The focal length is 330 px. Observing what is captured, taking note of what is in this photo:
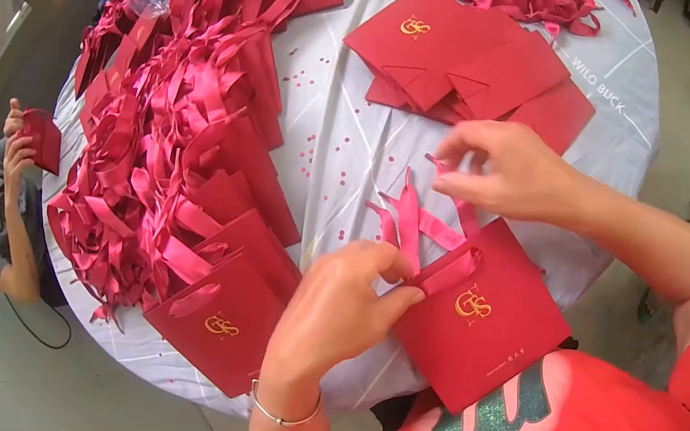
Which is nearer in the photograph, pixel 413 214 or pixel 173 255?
pixel 173 255

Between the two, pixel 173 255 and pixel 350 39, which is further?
pixel 350 39

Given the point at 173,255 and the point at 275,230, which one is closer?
the point at 173,255

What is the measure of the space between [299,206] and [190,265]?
0.430 feet

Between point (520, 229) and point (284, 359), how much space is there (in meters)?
0.25

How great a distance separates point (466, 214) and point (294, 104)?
9.60 inches

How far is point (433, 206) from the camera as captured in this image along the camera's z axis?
322 millimetres

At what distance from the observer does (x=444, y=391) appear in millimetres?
262

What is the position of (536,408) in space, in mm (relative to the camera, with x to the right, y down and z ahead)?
(152, 162, 205)

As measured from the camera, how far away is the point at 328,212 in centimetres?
34.1

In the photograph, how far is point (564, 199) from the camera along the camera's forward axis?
196 millimetres

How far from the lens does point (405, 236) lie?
306 millimetres

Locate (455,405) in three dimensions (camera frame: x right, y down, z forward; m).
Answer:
(0.097, 0.179, 0.259)

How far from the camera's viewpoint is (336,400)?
0.953 ft

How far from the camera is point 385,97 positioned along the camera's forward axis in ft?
1.16

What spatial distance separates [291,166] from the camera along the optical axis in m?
0.36

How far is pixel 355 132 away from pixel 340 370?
0.821ft

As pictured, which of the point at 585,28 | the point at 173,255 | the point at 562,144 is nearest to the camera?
the point at 173,255

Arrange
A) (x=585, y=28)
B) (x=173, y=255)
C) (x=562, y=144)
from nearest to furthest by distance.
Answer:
1. (x=173, y=255)
2. (x=562, y=144)
3. (x=585, y=28)

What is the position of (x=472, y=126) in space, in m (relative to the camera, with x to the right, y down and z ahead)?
(0.099, -0.070, 0.240)

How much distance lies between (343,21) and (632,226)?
0.44 meters

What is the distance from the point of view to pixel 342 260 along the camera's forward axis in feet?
0.73

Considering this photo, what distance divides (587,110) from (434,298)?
0.29 metres
